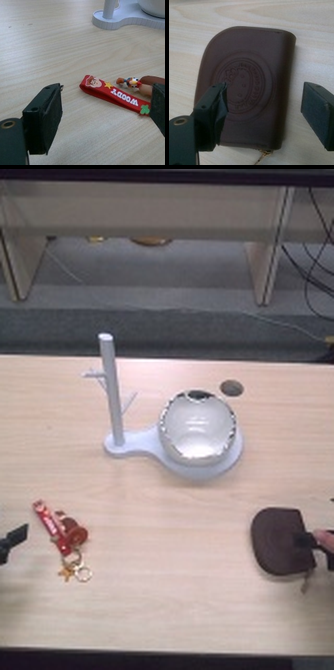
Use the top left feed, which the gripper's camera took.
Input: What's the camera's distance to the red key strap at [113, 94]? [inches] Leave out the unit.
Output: 6.2
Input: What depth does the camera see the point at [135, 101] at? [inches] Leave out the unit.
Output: 6.3
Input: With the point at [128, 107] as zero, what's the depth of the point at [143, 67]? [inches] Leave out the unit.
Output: 2.1
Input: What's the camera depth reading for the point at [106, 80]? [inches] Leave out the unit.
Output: 7.3
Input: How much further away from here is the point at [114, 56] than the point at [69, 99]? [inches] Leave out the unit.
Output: 2.3
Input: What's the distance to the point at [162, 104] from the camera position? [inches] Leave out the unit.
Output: 3.2
